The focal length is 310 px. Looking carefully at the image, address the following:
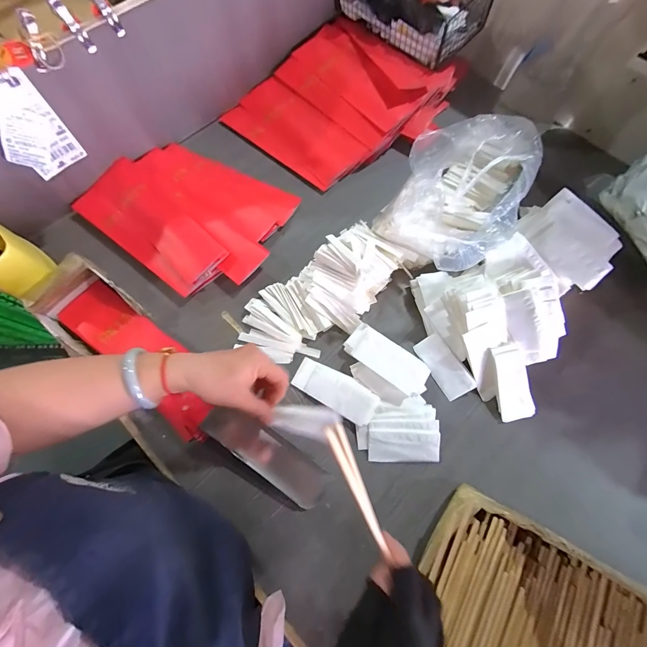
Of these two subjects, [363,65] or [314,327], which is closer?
[314,327]

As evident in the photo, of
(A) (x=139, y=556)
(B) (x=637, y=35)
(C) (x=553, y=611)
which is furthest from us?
(B) (x=637, y=35)

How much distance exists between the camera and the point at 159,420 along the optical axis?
0.45 metres

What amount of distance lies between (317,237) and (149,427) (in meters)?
0.39

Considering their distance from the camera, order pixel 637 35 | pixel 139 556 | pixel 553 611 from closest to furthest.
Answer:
pixel 139 556
pixel 553 611
pixel 637 35

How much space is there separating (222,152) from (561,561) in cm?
81.9

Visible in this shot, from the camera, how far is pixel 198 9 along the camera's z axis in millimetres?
483

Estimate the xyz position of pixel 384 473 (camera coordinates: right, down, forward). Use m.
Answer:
(0.084, 0.208, 0.430)

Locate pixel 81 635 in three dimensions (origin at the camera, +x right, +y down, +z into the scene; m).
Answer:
(-0.137, 0.177, 0.176)

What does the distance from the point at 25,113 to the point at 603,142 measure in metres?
0.99

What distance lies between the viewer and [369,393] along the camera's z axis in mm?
453

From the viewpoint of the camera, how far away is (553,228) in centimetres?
45.8

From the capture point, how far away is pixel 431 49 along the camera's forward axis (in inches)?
22.50

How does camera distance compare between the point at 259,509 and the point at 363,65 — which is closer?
the point at 259,509

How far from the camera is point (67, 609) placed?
176 mm

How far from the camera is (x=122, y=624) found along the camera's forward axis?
18.7 cm

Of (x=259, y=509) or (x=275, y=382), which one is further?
(x=259, y=509)

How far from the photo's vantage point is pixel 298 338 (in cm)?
48.0

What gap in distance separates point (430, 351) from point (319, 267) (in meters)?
0.21

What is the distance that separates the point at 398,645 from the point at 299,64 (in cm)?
87.8

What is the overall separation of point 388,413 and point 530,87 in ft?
2.22

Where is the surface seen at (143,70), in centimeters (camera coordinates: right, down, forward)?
(-28.5, -40.1, 49.1)

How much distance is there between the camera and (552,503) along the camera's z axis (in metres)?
0.40
